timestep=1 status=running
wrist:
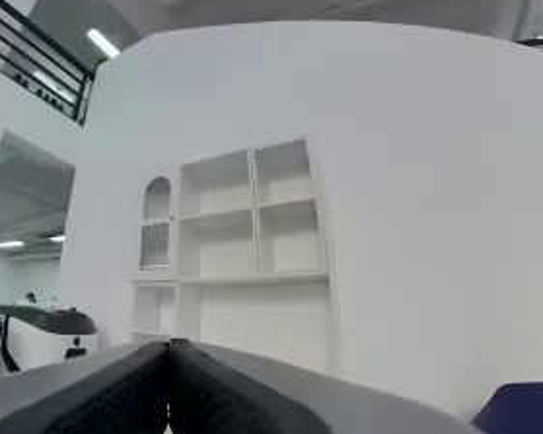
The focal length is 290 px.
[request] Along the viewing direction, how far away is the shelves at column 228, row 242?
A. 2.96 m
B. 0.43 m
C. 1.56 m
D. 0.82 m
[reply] C
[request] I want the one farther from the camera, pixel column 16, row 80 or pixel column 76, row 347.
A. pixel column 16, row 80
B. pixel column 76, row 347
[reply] A
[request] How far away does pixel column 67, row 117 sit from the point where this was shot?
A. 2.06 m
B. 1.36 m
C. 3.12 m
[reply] A
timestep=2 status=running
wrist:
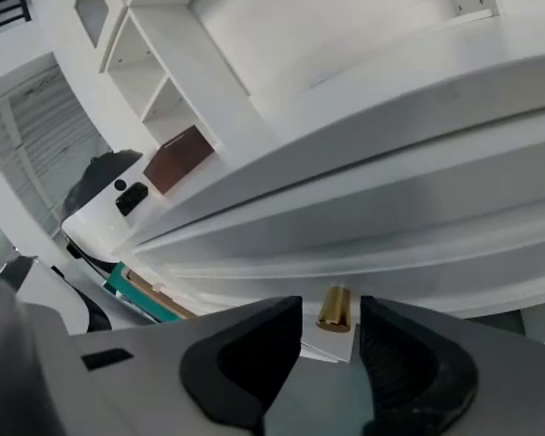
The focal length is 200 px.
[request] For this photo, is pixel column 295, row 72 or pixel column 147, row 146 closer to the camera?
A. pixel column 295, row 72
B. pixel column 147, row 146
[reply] A
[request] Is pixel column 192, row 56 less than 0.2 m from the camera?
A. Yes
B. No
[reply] B
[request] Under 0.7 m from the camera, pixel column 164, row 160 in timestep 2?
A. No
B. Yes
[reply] B
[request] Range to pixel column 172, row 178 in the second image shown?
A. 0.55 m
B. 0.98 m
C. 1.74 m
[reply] A
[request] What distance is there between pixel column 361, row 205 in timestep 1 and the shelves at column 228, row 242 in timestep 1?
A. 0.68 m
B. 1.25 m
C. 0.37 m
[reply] A
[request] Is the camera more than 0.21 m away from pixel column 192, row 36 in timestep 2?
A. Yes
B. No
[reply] A
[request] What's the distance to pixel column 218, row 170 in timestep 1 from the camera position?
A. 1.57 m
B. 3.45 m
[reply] A
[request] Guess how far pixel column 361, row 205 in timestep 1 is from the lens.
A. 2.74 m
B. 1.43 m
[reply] B
